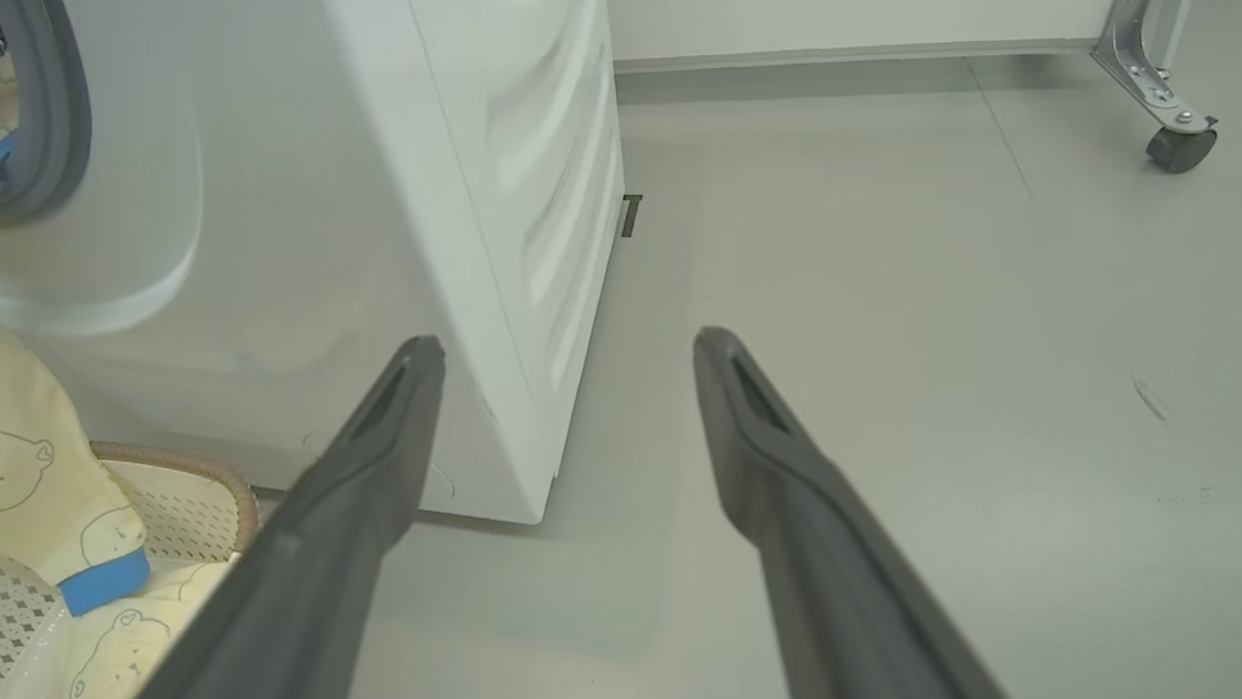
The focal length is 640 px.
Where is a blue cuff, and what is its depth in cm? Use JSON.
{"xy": [118, 576], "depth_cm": 43.9}
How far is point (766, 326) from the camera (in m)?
0.581
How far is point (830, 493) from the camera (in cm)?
7.1
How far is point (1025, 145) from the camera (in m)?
0.700
